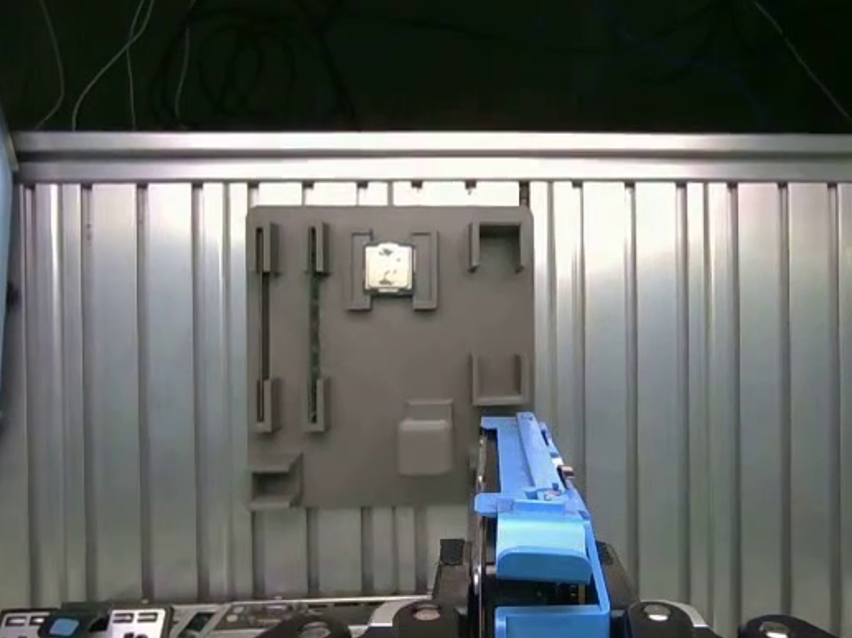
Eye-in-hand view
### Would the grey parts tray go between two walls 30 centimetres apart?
Yes.

